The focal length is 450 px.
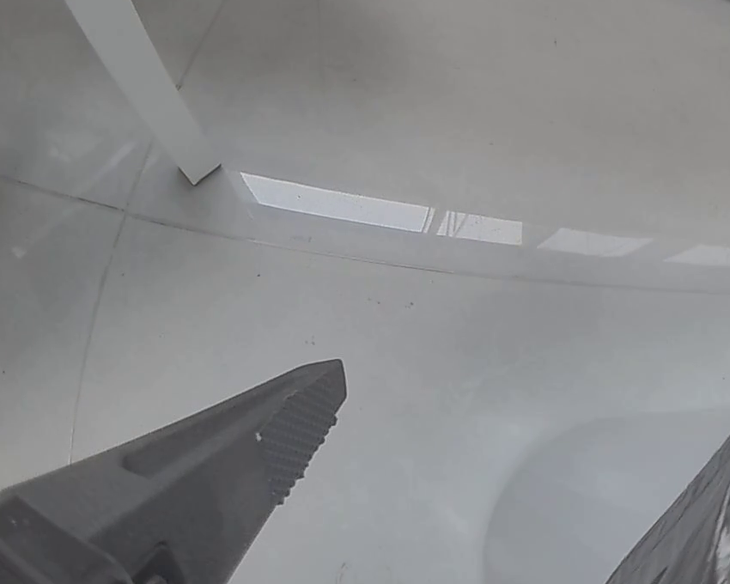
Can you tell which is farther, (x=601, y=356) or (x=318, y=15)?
(x=318, y=15)

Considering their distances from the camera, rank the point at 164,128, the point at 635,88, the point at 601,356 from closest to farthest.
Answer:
1. the point at 164,128
2. the point at 601,356
3. the point at 635,88

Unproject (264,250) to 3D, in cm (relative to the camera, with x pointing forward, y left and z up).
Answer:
(32.6, 7.0, 2.7)

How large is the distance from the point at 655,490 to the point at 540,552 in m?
0.096

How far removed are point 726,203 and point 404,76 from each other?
334 mm

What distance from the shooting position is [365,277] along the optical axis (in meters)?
0.321

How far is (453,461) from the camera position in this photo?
0.296 metres

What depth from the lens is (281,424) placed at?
0.091 metres

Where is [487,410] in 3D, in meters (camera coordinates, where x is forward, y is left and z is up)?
(0.301, -0.077, -0.083)

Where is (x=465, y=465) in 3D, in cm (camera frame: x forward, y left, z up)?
(29.5, -5.9, -11.6)

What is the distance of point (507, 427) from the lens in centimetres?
29.9

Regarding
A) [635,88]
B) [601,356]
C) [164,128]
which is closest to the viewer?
[164,128]

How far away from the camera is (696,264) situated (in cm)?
31.6

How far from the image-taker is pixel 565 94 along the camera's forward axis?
1.149 ft

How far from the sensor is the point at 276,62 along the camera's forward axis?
14.03 inches

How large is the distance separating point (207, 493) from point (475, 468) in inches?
9.99

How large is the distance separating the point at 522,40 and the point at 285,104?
0.760 feet

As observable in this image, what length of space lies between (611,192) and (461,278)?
0.503ft

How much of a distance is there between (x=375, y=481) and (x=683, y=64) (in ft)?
1.651

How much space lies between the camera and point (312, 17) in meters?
0.366

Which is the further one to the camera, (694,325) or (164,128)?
(694,325)

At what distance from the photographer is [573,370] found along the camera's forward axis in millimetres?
304

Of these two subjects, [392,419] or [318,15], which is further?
[318,15]
